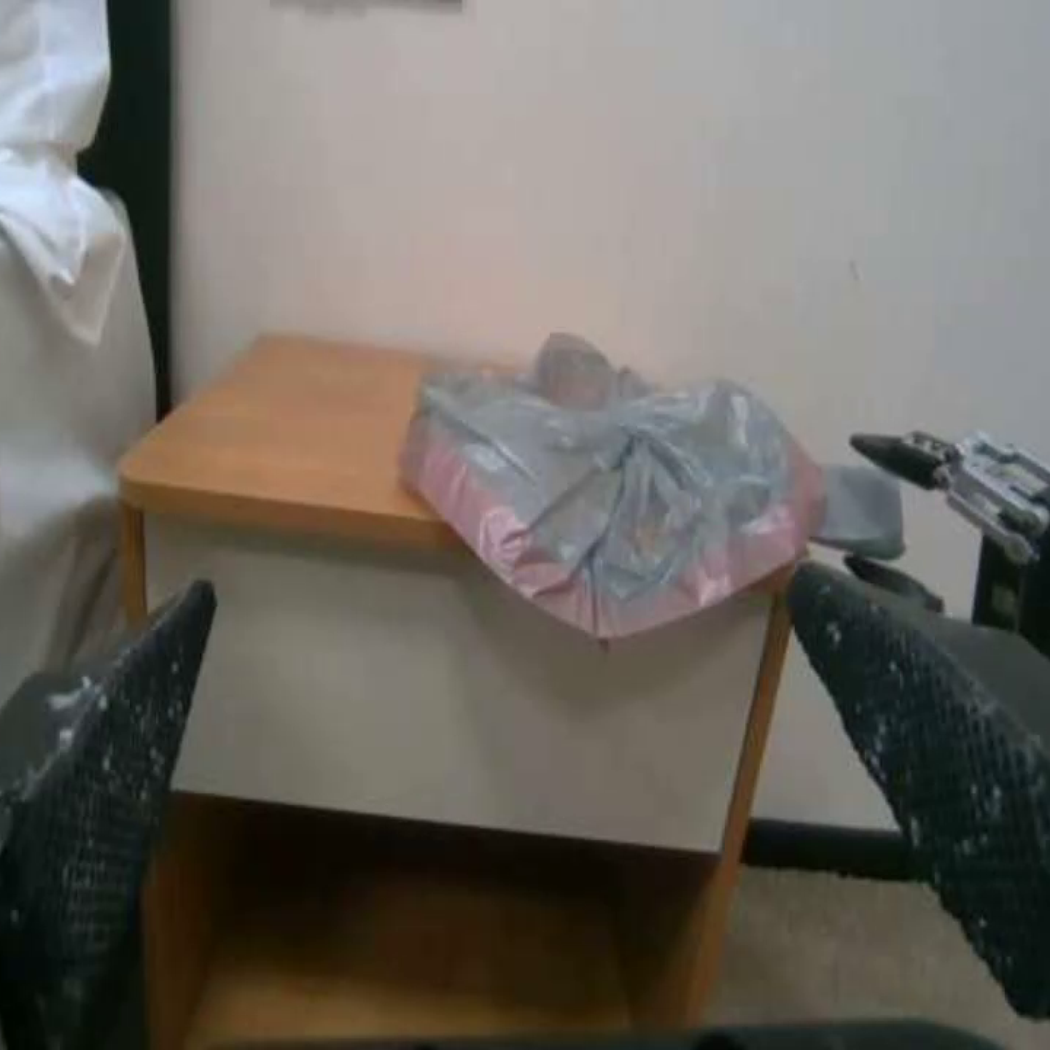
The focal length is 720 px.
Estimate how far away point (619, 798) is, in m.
0.460
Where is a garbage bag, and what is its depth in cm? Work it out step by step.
Pixel: (627, 500)
Edges: (407, 435), (803, 549)
Size in the image = sqrt((803 - 407)**2 + (549 - 435)**2) = 412 px
Physical size ~ 22.2 cm
Distance = focal length * physical size / size in the image = 720 * 22.2 / 412 = 38.8 cm
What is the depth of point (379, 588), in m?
0.420
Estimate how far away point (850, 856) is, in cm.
86.2
